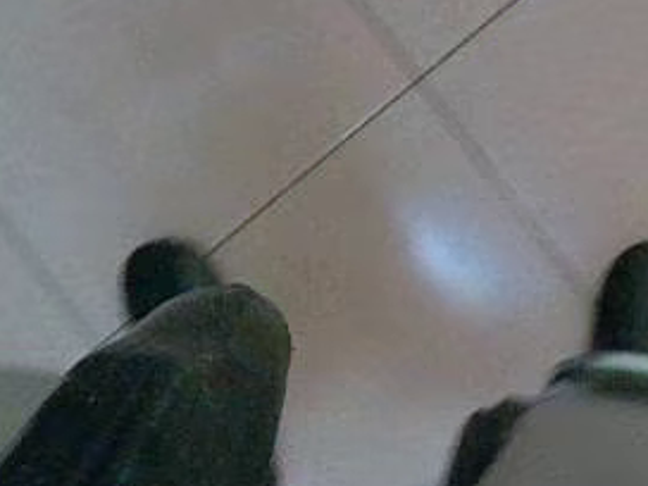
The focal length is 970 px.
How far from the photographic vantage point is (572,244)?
0.606 meters

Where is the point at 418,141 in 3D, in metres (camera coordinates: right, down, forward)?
(0.062, -0.067, 0.631)

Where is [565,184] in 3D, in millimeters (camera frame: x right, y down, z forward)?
(155, -38, 603)

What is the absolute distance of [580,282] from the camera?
1.992ft

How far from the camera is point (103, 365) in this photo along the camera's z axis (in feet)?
0.257

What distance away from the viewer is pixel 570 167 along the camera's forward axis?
0.601 metres

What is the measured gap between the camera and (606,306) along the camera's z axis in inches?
23.26

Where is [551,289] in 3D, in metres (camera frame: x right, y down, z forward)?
(0.148, 0.030, 0.613)

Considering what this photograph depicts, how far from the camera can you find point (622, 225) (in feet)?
1.950

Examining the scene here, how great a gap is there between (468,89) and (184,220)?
0.214 metres

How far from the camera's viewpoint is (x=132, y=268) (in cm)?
68.7

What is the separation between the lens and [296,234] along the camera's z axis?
660mm

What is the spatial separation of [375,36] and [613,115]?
0.539 feet

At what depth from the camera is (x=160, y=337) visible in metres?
0.084
